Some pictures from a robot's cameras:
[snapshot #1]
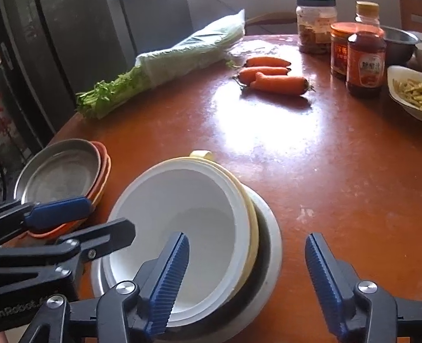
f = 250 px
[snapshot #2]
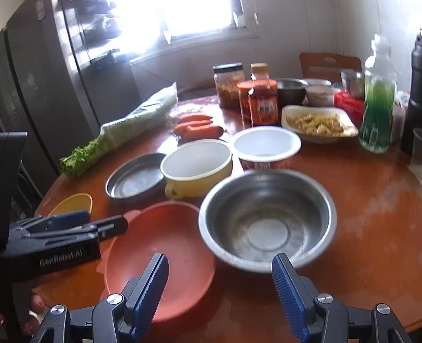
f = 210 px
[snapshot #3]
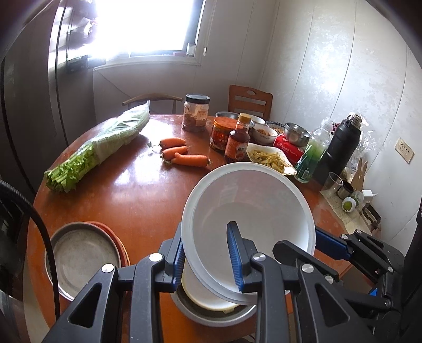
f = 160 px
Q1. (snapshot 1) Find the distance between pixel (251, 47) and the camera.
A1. 62.0cm

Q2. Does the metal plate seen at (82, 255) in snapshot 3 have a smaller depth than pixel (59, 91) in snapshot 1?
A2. yes

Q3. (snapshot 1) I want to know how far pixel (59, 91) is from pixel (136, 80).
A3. 109.1cm

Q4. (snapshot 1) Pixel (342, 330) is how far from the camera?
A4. 6.0cm

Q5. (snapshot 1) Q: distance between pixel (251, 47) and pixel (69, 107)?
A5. 114.8cm

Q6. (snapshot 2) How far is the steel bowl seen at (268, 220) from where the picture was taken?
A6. 24.7cm

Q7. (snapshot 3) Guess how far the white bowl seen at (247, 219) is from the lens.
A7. 15.0cm

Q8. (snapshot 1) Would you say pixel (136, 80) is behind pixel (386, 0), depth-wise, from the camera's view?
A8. no

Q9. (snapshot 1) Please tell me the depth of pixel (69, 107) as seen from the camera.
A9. 129.1cm

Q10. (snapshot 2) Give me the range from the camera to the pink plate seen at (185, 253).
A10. 22.8cm

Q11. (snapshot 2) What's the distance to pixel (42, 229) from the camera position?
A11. 16.5cm

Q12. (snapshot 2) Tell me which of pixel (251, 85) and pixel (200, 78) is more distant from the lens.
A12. pixel (200, 78)

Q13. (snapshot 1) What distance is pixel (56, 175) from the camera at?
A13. 31.3cm

